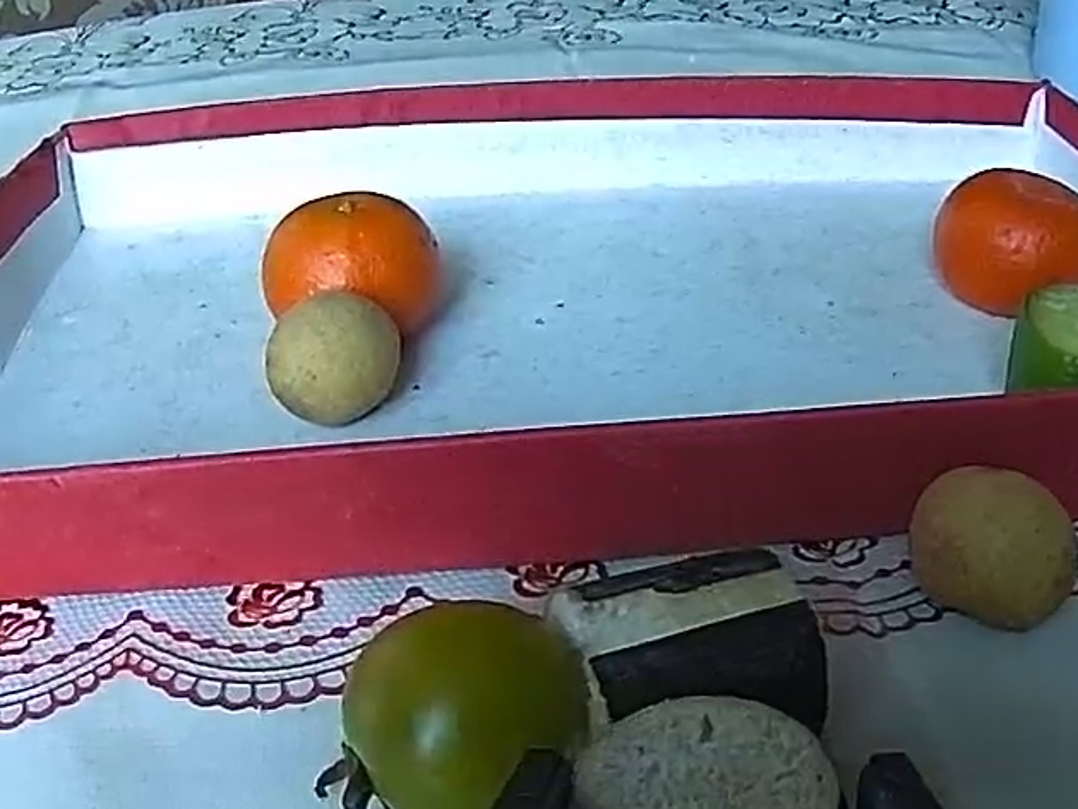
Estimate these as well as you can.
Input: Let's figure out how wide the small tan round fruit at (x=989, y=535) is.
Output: I'd estimate 3.0 cm.
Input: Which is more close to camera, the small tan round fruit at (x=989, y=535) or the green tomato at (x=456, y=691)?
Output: Should be the green tomato.
